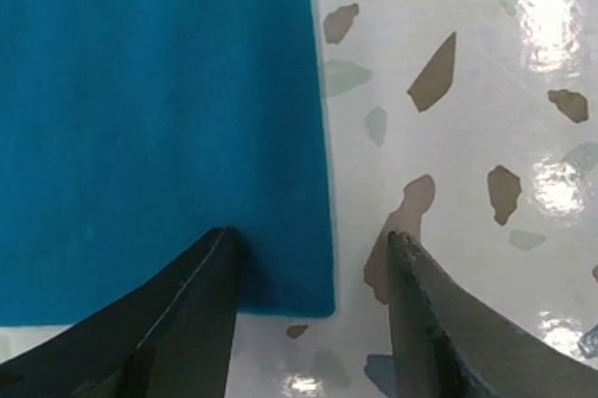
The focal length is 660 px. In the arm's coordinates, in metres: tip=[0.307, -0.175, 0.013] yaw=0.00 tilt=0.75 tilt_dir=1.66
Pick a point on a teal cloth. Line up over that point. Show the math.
Teal cloth: at (51, 12)
Where the gripper would land: (313, 238)
Gap right in the image ≈ -0.059 m
Gap up in the image ≈ 0.051 m
Image right, in the arm's axes = (cos(yaw), sin(yaw)) = (cos(0.00), sin(0.00)) = (1.000, 0.000)
Image up, in the arm's axes = (-sin(yaw), cos(yaw)) = (0.000, 1.000)
Move = gap right * image right + gap up * image up = -0.059 * (1.000, 0.000) + 0.051 * (0.000, 1.000) = (-0.059, 0.051) m
Goal = tip + move = (0.307, -0.175) + (-0.059, 0.051) = (0.248, -0.124) m
Distance to move = sqrt((-0.059)^2 + 0.051^2) = 0.078 m
Lined up already (within 0.02 m)? 0.078 >= 0.02, so no
